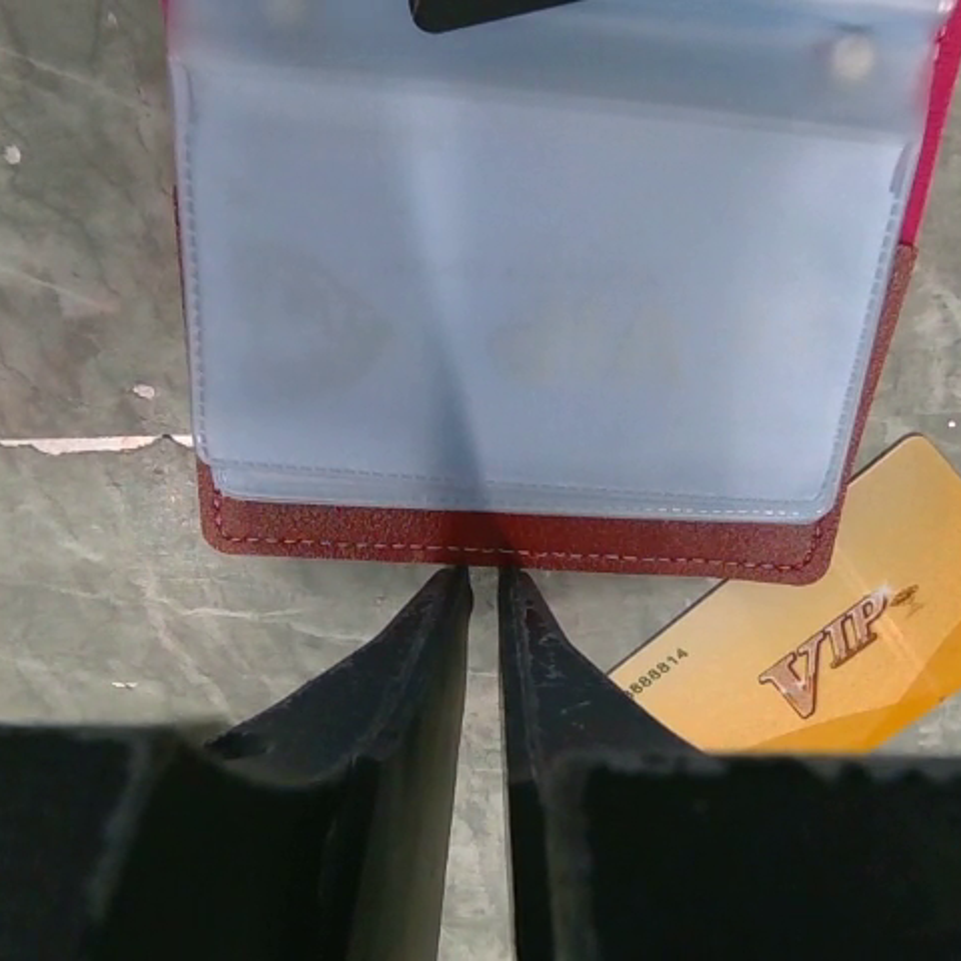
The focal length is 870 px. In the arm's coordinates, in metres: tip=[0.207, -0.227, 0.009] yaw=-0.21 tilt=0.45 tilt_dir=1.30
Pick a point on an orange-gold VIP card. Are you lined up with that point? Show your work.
Orange-gold VIP card: pixel (791, 669)
Where the gripper would land: (481, 579)
Gap right in the image ≈ 0.059 m
Gap up in the image ≈ -0.021 m
Image right, in the arm's axes = (cos(yaw), sin(yaw)) = (cos(-0.21), sin(-0.21)) = (0.978, -0.208)
Image up, in the arm's axes = (-sin(yaw), cos(yaw)) = (0.208, 0.978)
Move = gap right × image right + gap up × image up = 0.059 × (0.978, -0.208) + (-0.021) × (0.208, 0.978) = (0.053, -0.033) m
Goal = tip + move = (0.207, -0.227) + (0.053, -0.033) = (0.260, -0.260) m
Length of the move = √(0.053² + (-0.033)²) = 0.062 m
Lined up (within 0.02 m)? 0.062 ≥ 0.02, so no
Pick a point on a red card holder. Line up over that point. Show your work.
Red card holder: pixel (685, 549)
Where the gripper would land: (481, 579)
Gap right in the image ≈ 0.034 m
Gap up in the image ≈ 0.010 m
Image right, in the arm's axes = (cos(yaw), sin(yaw)) = (cos(-0.21), sin(-0.21)) = (0.978, -0.208)
Image up, in the arm's axes = (-sin(yaw), cos(yaw)) = (0.208, 0.978)
Move = gap right × image right + gap up × image up = 0.034 × (0.978, -0.208) + 0.010 × (0.208, 0.978) = (0.035, 0.003) m
Goal = tip + move = (0.207, -0.227) + (0.035, 0.003) = (0.242, -0.224) m
Length of the move = √(0.035² + 0.003²) = 0.035 m
Lined up before the move (within 0.02 m)? 0.035 ≥ 0.02, so no
